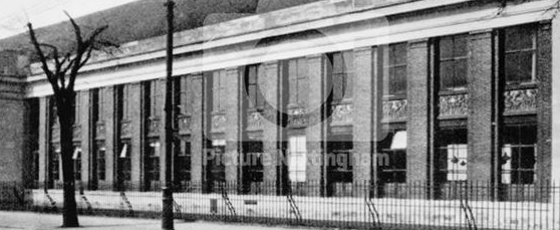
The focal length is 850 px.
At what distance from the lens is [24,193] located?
51720 mm

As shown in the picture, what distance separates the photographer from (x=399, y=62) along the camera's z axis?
30.3 meters

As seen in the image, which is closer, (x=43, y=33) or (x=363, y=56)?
(x=363, y=56)

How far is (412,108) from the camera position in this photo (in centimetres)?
2943

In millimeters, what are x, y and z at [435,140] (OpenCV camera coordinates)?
(5253, 849, 28839)

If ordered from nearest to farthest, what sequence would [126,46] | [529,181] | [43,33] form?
[529,181] < [126,46] < [43,33]

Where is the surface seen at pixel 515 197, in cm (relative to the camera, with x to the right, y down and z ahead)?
(723, 253, 2616)

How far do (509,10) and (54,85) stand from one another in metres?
15.9

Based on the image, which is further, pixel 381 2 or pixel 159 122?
pixel 159 122

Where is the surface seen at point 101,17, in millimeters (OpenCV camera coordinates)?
(-11803, -6456, 56517)

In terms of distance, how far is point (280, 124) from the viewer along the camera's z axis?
35238 millimetres

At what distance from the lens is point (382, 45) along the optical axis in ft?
101

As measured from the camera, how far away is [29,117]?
53.2 metres

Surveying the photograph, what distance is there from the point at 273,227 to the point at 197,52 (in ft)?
42.8

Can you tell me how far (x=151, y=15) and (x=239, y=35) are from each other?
14.0 meters

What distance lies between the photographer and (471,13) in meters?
27.4

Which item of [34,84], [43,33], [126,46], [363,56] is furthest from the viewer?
[43,33]

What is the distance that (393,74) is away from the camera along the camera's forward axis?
30535 millimetres

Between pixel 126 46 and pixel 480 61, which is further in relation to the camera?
pixel 126 46

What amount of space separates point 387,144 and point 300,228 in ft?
16.7

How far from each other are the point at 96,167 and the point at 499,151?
86.4 feet

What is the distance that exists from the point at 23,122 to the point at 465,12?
33823 mm

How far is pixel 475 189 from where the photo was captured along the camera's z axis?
1069 inches
